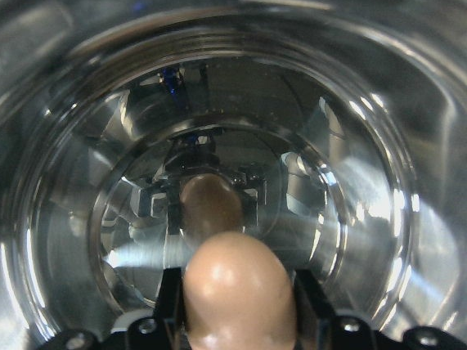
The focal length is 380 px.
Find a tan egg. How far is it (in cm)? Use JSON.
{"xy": [240, 307], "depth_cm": 12.7}
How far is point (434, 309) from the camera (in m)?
0.168
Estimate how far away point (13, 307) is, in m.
0.159
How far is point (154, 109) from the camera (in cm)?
17.7
